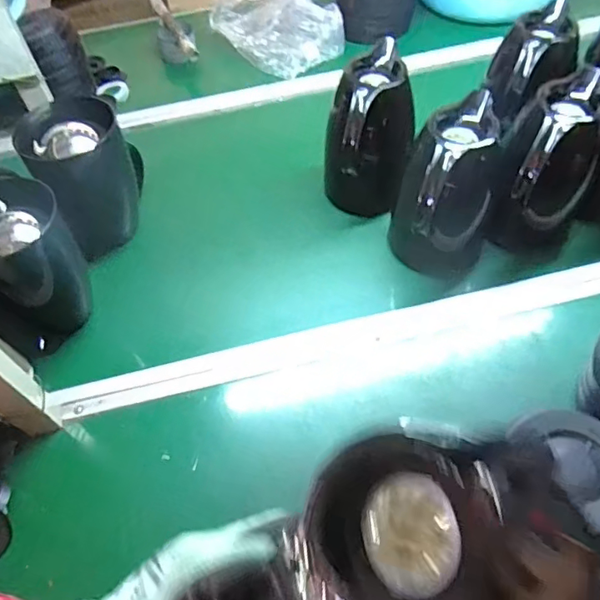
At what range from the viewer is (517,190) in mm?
623

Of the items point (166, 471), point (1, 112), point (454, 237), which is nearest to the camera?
point (166, 471)

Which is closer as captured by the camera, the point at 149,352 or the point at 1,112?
the point at 149,352

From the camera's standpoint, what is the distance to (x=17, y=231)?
587mm

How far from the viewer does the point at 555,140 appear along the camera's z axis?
1.922ft

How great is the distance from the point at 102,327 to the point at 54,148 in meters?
0.249

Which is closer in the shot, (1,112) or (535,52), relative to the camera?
(535,52)

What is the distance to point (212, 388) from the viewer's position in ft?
2.082

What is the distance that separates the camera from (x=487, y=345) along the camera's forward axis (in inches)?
25.78

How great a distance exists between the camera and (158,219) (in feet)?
2.584

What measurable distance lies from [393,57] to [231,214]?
1.056 feet

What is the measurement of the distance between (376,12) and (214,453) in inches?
35.96

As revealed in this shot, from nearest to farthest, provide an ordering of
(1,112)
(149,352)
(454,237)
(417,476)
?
(417,476) → (454,237) → (149,352) → (1,112)

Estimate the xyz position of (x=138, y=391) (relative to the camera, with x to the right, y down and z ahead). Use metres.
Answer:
(-0.202, 0.115, 0.636)

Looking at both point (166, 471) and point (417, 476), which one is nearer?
point (417, 476)

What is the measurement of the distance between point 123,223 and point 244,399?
326 mm

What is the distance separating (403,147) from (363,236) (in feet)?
0.441

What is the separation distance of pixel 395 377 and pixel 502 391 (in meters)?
0.126

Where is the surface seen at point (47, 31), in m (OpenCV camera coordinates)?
(-0.428, -0.455, 0.871)

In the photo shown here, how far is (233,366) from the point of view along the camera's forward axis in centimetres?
65.3

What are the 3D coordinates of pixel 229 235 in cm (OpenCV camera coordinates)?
(-11.0, -9.8, 79.4)

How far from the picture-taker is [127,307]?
0.742 metres

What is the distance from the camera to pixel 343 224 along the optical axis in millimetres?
788
